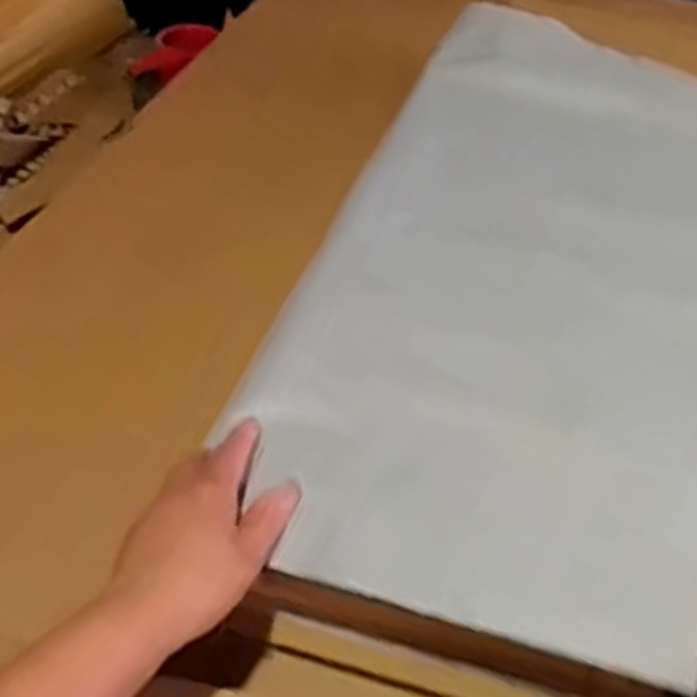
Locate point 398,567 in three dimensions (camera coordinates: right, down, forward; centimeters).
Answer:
(2.9, 12.4, 58.0)

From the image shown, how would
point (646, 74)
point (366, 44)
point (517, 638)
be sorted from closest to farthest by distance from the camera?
point (517, 638)
point (646, 74)
point (366, 44)

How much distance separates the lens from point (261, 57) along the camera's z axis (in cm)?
117.2

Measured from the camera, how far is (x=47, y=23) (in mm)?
1300

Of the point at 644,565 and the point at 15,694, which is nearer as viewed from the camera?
the point at 15,694

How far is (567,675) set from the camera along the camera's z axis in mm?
566

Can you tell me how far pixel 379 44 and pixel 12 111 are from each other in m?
0.46

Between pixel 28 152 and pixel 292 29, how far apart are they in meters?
0.37

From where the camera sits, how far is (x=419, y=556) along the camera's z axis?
0.58 meters

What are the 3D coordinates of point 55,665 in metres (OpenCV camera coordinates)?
(-0.124, 0.134, 0.447)

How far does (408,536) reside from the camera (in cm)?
59.1

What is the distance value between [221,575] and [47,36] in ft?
3.29

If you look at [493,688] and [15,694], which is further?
[493,688]

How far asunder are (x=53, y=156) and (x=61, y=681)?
2.256ft

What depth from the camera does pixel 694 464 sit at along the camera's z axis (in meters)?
0.61

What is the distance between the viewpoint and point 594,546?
58.3cm

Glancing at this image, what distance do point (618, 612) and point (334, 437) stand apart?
0.20 m

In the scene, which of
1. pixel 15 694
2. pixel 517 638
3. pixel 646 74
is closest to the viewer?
pixel 15 694

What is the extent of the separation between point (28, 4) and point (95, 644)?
1027 millimetres

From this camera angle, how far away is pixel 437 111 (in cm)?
78.7

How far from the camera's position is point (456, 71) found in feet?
2.80

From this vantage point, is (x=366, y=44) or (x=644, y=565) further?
(x=366, y=44)

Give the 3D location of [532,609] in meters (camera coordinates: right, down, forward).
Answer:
(0.102, 0.143, 0.558)
